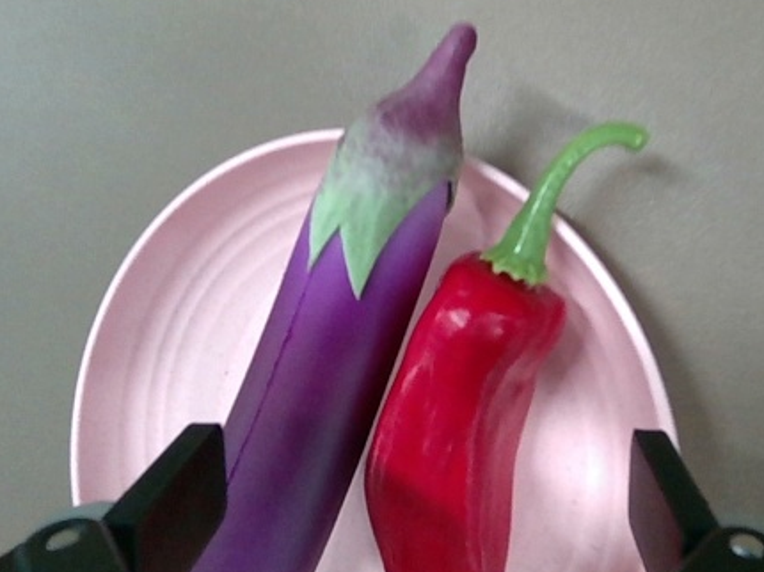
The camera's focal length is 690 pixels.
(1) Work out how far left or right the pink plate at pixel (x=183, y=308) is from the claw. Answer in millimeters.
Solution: Maybe 89 mm left.
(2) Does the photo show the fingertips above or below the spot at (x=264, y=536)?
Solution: In the photo, the fingertips are above the spot at (x=264, y=536).
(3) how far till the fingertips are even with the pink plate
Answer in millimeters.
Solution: That'd be 75 mm.
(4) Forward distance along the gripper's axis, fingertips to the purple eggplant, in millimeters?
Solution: About 8 mm.
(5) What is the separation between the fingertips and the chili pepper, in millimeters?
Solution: Approximately 13 mm.
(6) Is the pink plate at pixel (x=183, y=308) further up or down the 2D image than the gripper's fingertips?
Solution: The pink plate at pixel (x=183, y=308) is further up in the 2D image.
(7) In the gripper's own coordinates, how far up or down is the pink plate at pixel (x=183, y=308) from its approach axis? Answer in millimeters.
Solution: Go 21 mm up.
